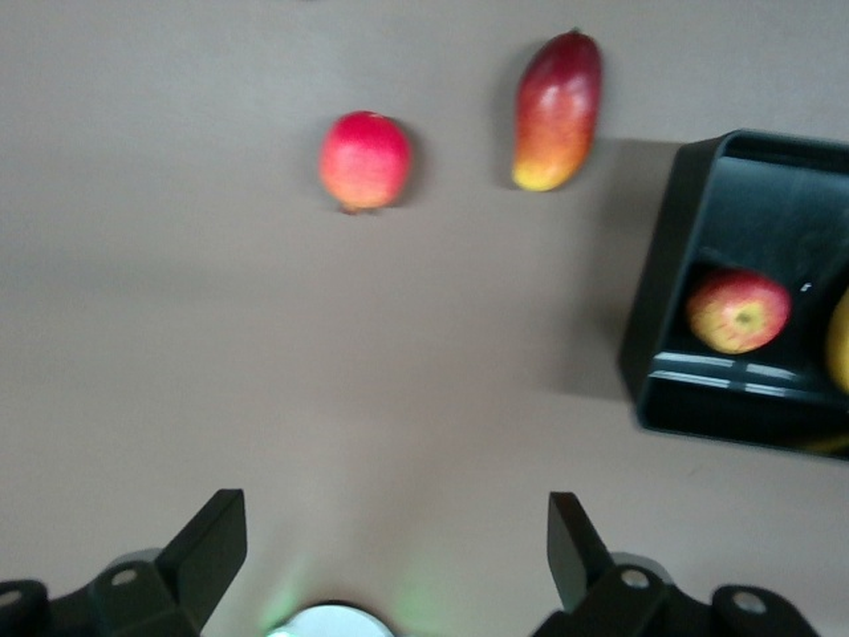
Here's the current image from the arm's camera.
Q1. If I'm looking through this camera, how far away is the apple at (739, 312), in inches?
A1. About 16.9 inches from the camera.

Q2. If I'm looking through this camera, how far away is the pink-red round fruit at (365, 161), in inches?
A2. About 16.0 inches from the camera.

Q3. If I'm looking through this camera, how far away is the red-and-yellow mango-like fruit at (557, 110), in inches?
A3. About 15.4 inches from the camera.

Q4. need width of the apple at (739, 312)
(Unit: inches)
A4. Approximately 3.0 inches.

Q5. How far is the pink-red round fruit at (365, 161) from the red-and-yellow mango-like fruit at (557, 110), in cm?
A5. It comes to 15.3 centimeters.

